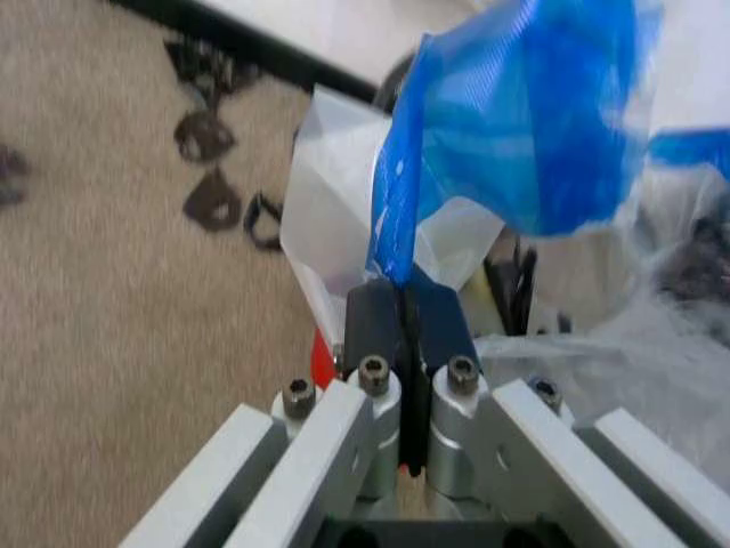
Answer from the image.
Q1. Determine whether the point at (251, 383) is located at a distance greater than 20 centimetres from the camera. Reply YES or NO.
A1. YES

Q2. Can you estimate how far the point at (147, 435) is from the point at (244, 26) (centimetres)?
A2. 41.3 centimetres

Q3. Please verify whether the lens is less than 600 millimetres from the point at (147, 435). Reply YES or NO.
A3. YES

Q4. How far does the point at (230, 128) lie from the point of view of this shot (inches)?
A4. 20.0 inches

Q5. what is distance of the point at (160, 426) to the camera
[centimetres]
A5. 35.3 centimetres

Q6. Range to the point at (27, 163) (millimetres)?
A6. 393 millimetres

